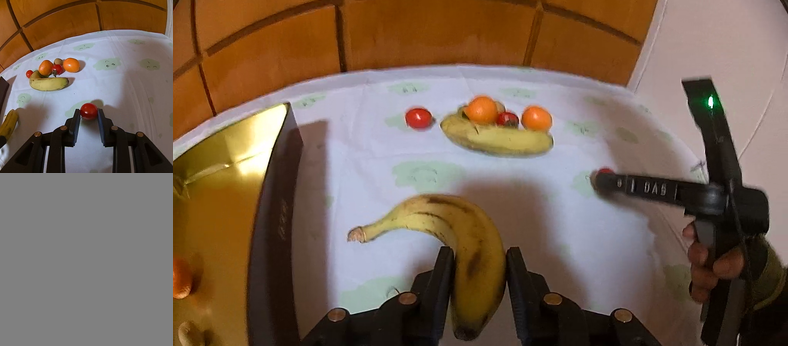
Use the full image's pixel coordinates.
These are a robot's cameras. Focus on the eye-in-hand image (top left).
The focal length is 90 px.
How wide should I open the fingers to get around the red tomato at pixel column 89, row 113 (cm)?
2.3 centimeters.
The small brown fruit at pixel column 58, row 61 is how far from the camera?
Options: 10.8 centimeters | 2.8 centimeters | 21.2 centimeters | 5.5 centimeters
21.2 centimeters
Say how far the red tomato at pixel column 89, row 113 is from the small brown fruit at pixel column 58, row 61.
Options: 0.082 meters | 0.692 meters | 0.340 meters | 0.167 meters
0.167 meters
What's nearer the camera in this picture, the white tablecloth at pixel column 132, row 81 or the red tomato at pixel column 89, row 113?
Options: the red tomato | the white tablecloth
the red tomato
